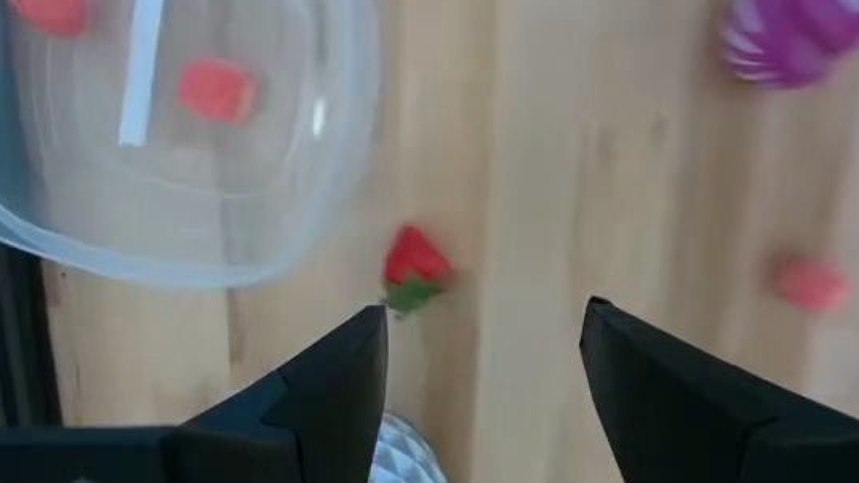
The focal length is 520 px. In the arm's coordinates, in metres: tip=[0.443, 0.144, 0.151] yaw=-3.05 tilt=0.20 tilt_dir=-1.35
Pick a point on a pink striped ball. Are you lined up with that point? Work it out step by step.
Pink striped ball: at (807, 13)
Going straight down, the gripper lands at: (463, 229)
Offset right in the picture ≈ 0.128 m
Offset up in the picture ≈ 0.089 m
Picture right, in the arm's axes = (cos(yaw), sin(yaw)) = (cos(-3.05), sin(-3.05)) = (-0.996, -0.091)
Picture up, in the arm's axes = (-sin(yaw), cos(yaw)) = (0.091, -0.996)
Move = offset right × picture right + offset up × picture up = 0.128 × (-0.996, -0.091) + 0.089 × (0.091, -0.996) = (-0.119, -0.100) m
New position = tip + move = (0.443, 0.144) + (-0.119, -0.100) = (0.324, 0.044) m
Distance to move = √((-0.119)² + (-0.100)²) = 0.155 m
Lined up (within 0.02 m)? 0.155 ≥ 0.02, so no
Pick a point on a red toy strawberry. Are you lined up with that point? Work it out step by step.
Red toy strawberry: at (416, 269)
Going straight down, the gripper lands at: (463, 229)
Offset right in the picture ≈ -0.021 m
Offset up in the picture ≈ -0.014 m
Picture right, in the arm's axes = (cos(yaw), sin(yaw)) = (cos(-3.05), sin(-3.05)) = (-0.996, -0.091)
Picture up, in the arm's axes = (-sin(yaw), cos(yaw)) = (0.091, -0.996)
Move = offset right × picture right + offset up × picture up = -0.021 × (-0.996, -0.091) + (-0.014) × (0.091, -0.996) = (0.020, 0.016) m
New position = tip + move = (0.443, 0.144) + (0.020, 0.016) = (0.463, 0.160) m
Distance to move = √(0.020² + 0.016²) = 0.026 m
Lined up (within 0.02 m)? 0.026 ≥ 0.02, so no
